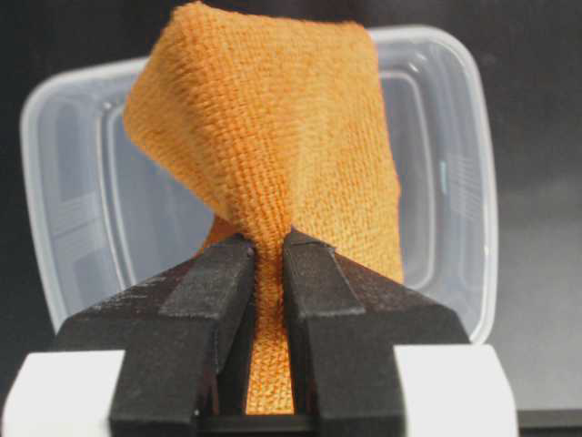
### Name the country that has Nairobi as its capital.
Nairobi is the capital of Kenya.

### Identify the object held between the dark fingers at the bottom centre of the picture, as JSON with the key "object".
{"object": "orange cloth"}

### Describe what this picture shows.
A gripper with two dark fingers holds an orange cloth over a clear plastic container on a dark surface.

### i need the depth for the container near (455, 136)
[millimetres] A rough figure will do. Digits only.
318

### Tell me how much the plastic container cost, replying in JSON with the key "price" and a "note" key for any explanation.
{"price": null, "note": "The photo doesn't show what the container cost."}

